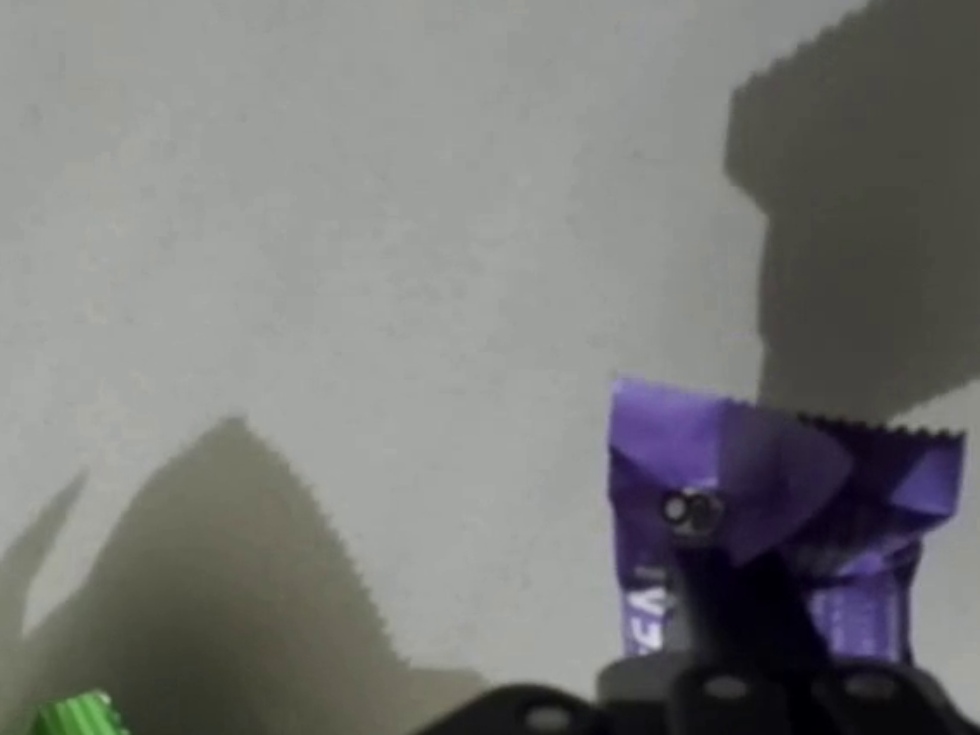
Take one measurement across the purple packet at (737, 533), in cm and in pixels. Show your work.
Physical size ≈ 4.2 cm
Endpoints: (614, 513), (917, 564)
Size in pixels = √((917 - 614)² + (564 - 513)²) = 307 px
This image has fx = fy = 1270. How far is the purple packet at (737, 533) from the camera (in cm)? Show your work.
Distance from the camera = focal length × physical size / size in pixels = 1270 × 4.2 / 307 = 17.4 cm
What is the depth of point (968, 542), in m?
0.221
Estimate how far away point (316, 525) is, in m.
0.207
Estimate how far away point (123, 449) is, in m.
0.199
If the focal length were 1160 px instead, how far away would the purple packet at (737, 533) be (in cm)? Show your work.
Distance from the camera = focal length × physical size / size in pixels = 1160 × 4.2 / 307 = 15.9 cm
